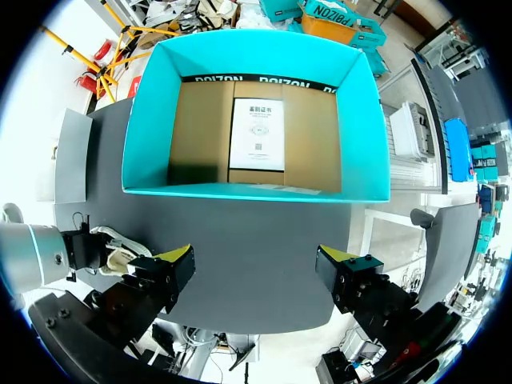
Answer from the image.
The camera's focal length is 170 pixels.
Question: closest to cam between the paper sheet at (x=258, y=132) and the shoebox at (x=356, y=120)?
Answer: the shoebox

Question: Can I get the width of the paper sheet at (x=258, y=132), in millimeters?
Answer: 111 mm

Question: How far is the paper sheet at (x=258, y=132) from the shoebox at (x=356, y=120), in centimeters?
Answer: 20.9 cm

